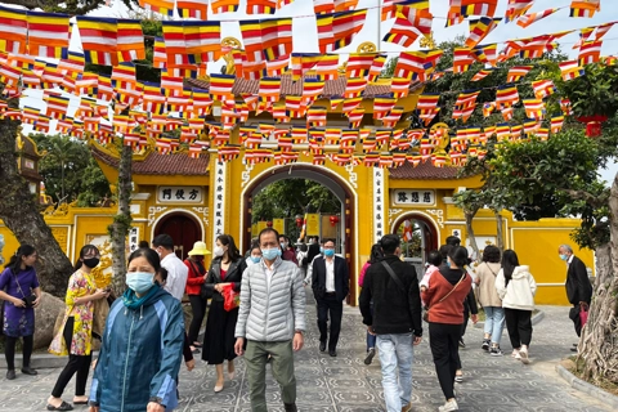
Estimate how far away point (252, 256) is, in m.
5.133
